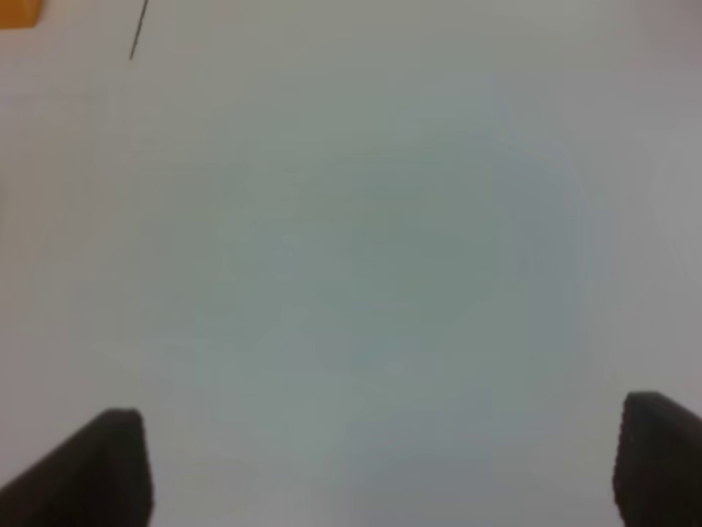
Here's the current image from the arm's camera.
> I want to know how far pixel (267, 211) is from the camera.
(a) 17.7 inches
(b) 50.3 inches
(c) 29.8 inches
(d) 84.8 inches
a
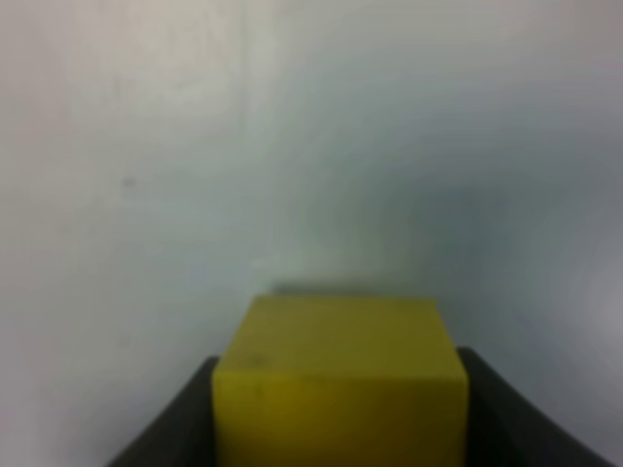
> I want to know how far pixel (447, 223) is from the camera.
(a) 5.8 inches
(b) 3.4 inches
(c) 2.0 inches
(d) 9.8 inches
a
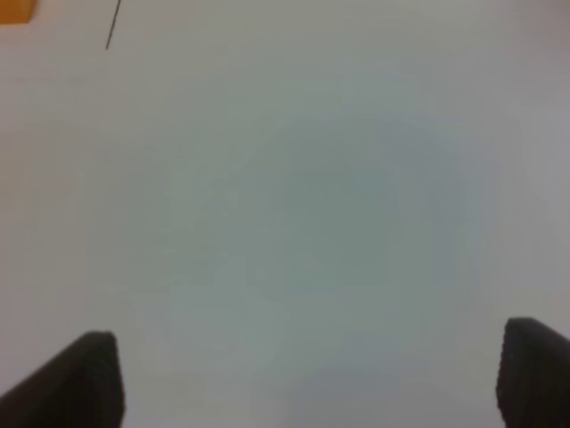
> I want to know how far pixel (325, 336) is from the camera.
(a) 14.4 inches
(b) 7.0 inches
a
